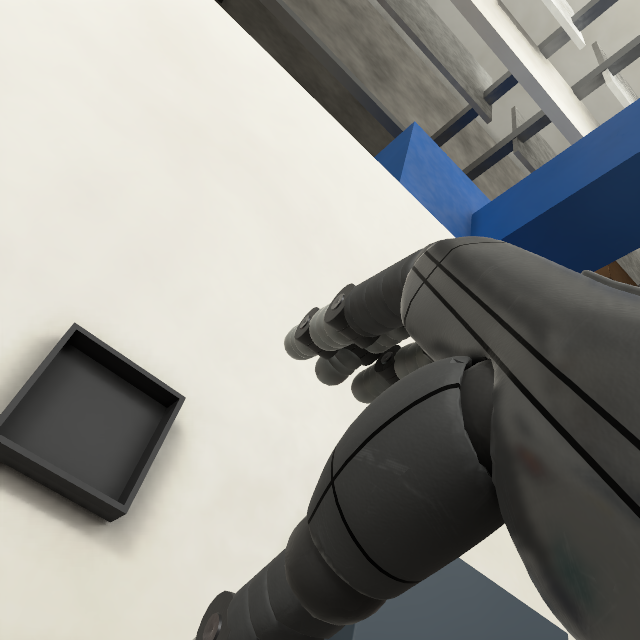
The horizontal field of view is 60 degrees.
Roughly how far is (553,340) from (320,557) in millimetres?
49

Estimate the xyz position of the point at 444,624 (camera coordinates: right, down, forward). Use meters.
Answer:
(0.103, 0.252, 0.463)

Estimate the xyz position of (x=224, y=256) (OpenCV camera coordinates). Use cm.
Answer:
(-9.9, -6.6, 57.9)

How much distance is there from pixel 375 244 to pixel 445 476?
0.73m

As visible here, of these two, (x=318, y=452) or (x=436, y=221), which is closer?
(x=318, y=452)

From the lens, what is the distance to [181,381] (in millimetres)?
475

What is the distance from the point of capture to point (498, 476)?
69 mm

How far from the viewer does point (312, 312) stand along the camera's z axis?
0.17 meters

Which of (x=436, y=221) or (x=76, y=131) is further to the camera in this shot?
(x=436, y=221)

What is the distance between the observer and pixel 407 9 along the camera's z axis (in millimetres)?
2442

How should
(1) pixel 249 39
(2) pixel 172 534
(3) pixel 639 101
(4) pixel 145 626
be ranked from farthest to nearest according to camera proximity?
(3) pixel 639 101, (1) pixel 249 39, (2) pixel 172 534, (4) pixel 145 626

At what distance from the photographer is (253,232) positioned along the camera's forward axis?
0.63 meters

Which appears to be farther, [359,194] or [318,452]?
[359,194]

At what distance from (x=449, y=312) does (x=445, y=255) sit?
0.69 inches

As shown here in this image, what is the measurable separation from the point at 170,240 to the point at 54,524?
0.28 m

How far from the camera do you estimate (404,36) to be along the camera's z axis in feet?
13.42

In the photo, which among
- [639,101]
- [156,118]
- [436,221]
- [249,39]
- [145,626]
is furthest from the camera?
[639,101]

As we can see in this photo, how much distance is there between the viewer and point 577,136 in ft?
7.08

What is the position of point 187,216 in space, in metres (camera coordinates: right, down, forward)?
(-0.135, -0.106, 0.570)

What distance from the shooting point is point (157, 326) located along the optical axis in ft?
1.59

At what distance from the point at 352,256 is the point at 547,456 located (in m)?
0.69

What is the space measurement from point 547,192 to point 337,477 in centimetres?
170.7

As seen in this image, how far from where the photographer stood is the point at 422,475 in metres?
0.07
